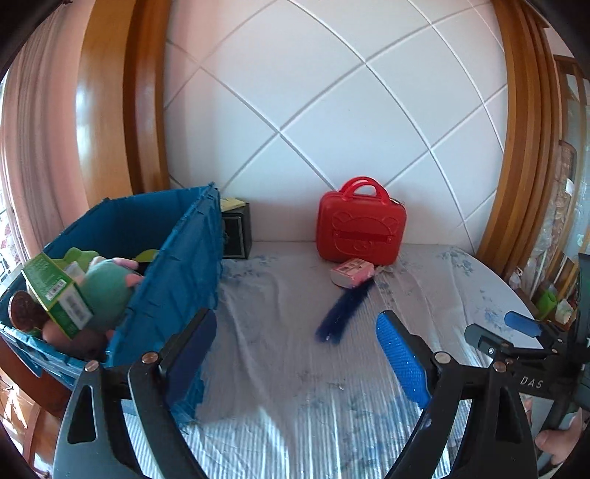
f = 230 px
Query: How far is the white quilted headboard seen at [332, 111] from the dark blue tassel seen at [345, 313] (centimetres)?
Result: 65.6 cm
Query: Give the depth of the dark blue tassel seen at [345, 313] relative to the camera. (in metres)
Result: 0.588 m
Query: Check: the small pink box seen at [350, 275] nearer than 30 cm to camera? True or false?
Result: false
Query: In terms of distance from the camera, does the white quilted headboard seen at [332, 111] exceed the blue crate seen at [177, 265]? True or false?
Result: true
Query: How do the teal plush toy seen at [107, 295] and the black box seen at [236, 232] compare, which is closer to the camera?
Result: the teal plush toy
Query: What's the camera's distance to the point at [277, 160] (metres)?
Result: 0.763 m
